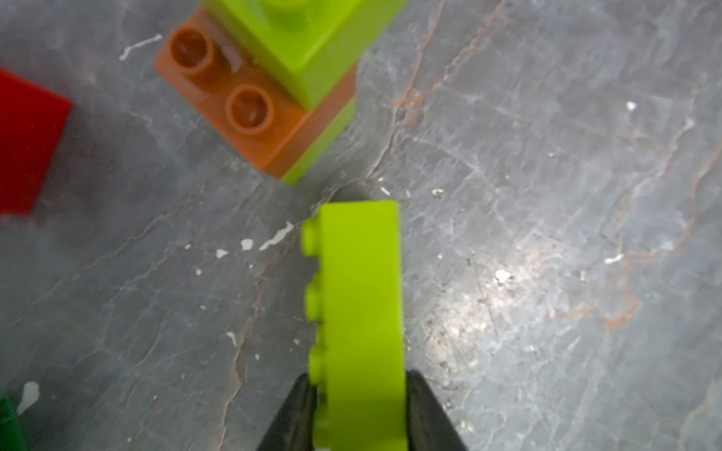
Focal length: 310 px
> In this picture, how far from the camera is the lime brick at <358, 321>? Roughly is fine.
I'd say 8 cm.
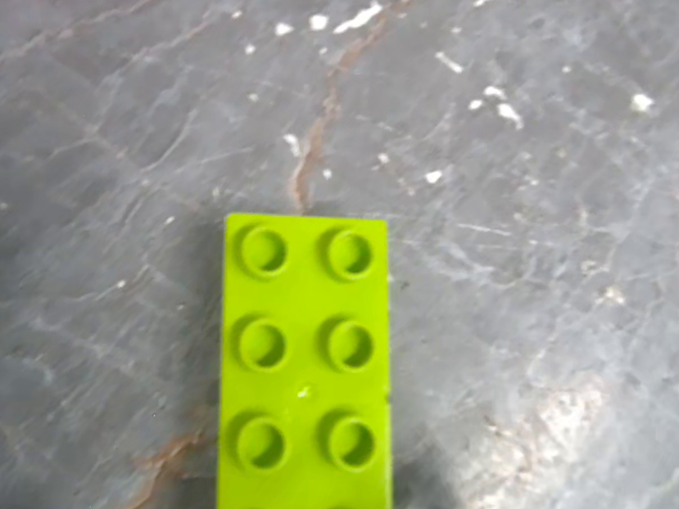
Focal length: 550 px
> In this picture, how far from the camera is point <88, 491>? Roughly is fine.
I'd say 11 cm.
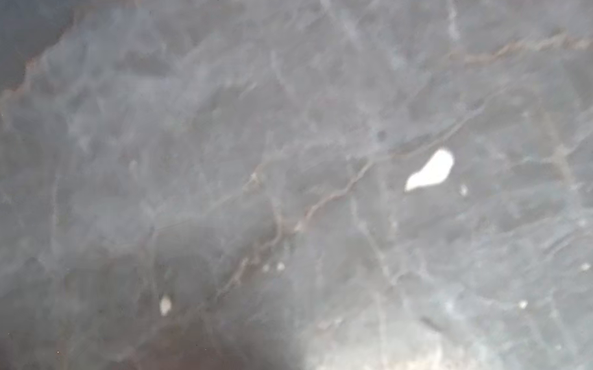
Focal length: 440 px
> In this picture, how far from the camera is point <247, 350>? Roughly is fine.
I'd say 9 cm.
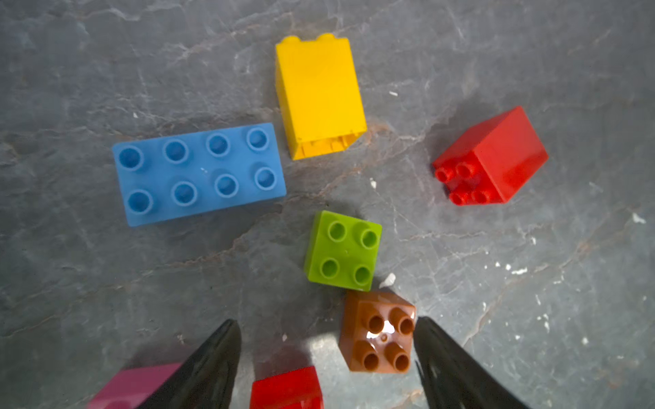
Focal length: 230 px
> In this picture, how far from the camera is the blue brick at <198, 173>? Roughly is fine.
I'd say 10 cm.
